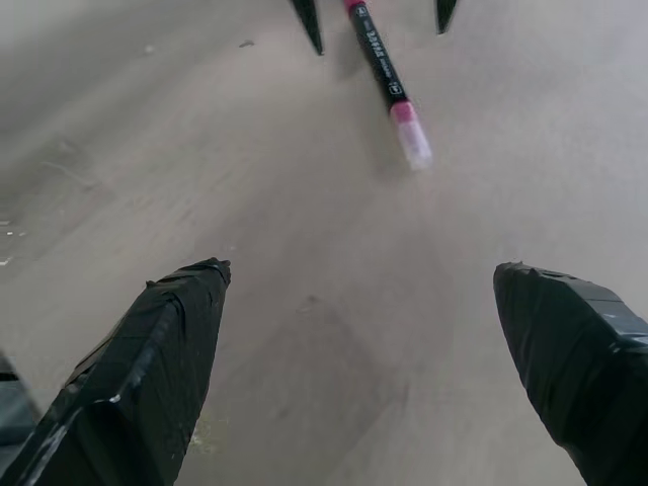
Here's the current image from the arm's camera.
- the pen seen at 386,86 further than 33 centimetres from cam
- no
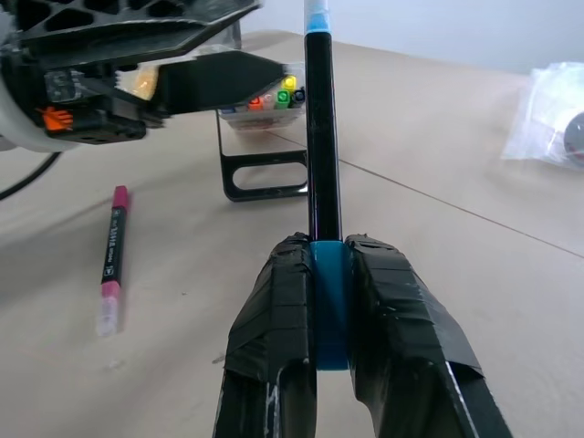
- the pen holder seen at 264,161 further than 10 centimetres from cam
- yes
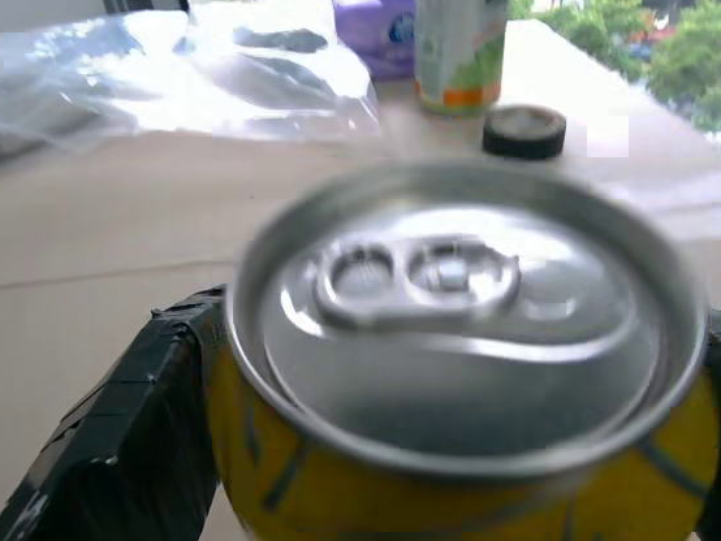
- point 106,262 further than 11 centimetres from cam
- yes
